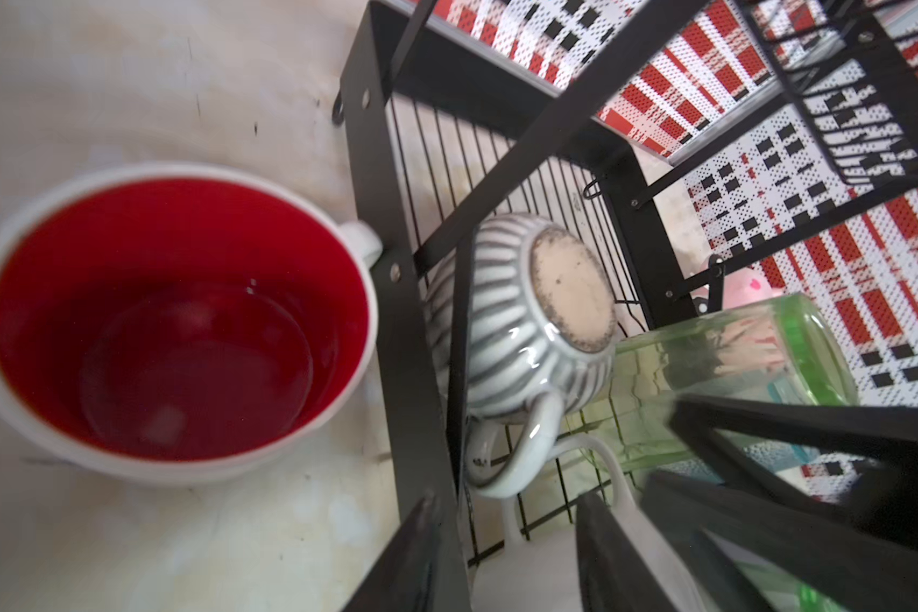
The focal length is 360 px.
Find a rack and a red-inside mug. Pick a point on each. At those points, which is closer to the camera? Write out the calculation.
Rack: at (431, 106), depth ≈ 27.9 cm
Red-inside mug: at (183, 313), depth ≈ 15.2 cm
Compare the depths: 15.2 < 27.9
Closer to the camera: red-inside mug
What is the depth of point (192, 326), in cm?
15.3
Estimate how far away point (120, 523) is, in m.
0.13
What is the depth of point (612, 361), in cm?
18.0
